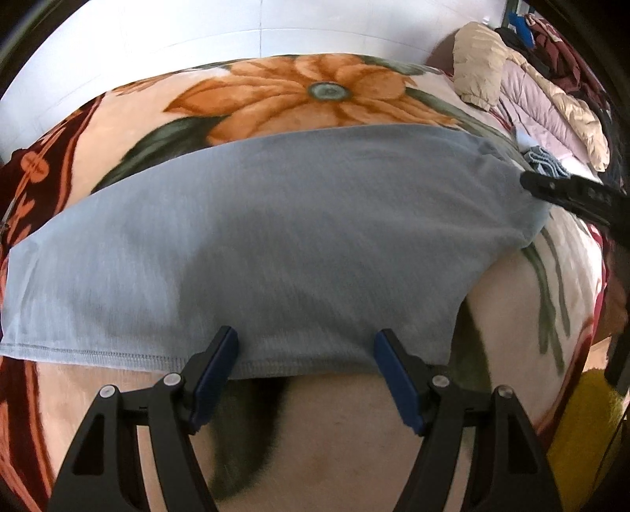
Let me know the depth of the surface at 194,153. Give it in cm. 18.5cm
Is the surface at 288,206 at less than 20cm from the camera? yep
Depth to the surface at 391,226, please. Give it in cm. 15.0cm
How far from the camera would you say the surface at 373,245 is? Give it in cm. 14.2cm
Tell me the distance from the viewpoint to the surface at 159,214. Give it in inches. 5.8in
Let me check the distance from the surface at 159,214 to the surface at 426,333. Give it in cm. 18.9cm
